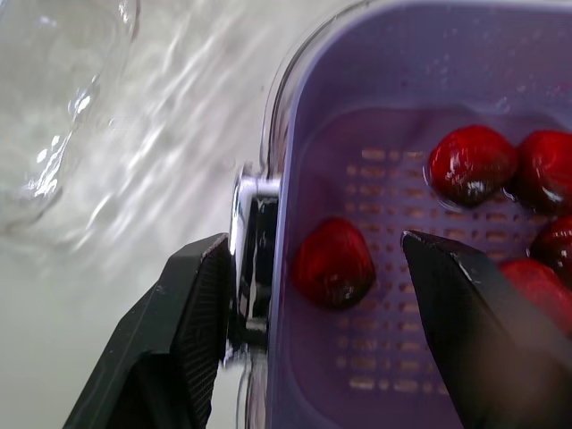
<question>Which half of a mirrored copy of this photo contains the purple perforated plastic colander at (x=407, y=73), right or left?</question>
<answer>Left.</answer>
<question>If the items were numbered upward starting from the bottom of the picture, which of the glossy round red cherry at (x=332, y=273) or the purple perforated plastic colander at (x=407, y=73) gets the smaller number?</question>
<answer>The glossy round red cherry.</answer>
